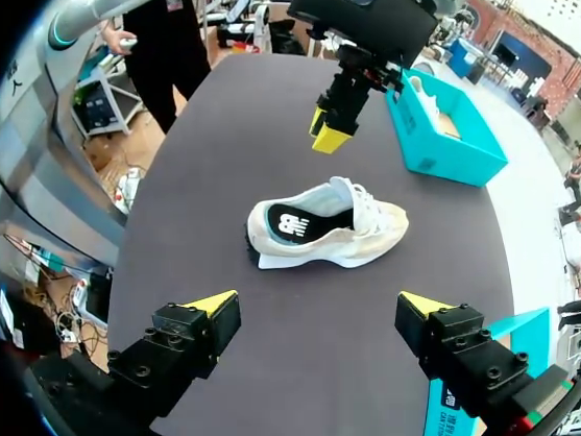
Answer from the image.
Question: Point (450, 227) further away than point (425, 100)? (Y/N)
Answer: N

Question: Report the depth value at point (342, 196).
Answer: ~0.319 m

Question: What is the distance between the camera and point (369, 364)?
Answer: ~0.299 m

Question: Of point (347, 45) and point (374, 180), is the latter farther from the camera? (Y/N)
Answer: Y

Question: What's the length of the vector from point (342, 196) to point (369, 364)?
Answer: ~0.292 m

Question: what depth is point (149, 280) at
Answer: ~0.345 m

